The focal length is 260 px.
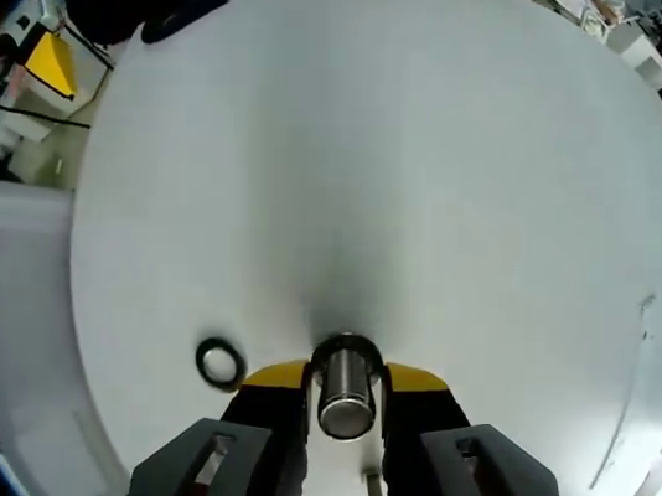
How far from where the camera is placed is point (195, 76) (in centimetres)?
15.8

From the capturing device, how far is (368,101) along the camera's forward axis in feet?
0.48

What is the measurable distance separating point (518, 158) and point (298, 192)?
14.9 centimetres

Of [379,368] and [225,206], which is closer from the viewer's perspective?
[379,368]

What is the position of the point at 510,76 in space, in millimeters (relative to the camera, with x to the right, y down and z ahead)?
(148, -145, 146)

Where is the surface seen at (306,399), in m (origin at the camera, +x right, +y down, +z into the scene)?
(-0.008, 0.052, 0.079)

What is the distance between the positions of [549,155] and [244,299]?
233 millimetres

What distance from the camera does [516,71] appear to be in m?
0.15

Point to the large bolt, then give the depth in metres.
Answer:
[346,398], 0.072 metres

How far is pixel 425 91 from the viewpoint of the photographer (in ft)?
0.48

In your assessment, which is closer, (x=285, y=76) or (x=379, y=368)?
(x=379, y=368)

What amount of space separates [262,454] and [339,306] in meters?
0.09

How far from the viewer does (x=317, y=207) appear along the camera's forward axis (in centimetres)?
14.1

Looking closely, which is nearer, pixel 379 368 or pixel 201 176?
pixel 379 368

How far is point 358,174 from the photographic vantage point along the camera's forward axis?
5.59 inches

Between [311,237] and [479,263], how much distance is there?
0.10 meters

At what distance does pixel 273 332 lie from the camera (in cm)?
13.5

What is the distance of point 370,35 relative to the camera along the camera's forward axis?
154 millimetres
